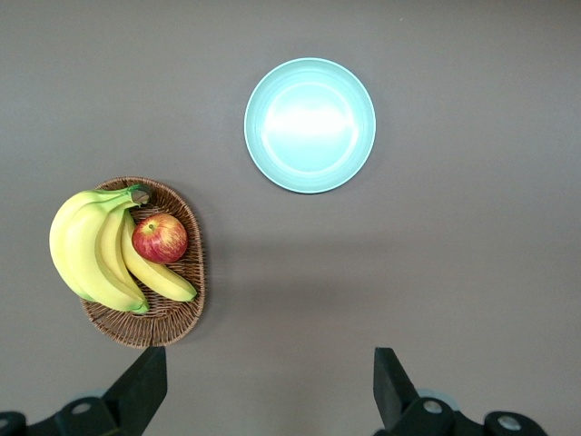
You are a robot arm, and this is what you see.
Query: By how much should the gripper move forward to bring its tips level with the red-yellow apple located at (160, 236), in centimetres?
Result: About 34.1 cm
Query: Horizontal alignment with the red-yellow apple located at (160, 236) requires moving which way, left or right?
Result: Left
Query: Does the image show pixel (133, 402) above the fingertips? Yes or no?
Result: No
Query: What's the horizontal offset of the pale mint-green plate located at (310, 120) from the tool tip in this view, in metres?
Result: Right: 0.035 m
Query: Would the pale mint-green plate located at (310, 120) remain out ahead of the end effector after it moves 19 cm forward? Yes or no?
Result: Yes
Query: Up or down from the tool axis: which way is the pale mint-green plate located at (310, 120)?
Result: Up
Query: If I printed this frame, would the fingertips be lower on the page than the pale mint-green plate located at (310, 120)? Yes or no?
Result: Yes
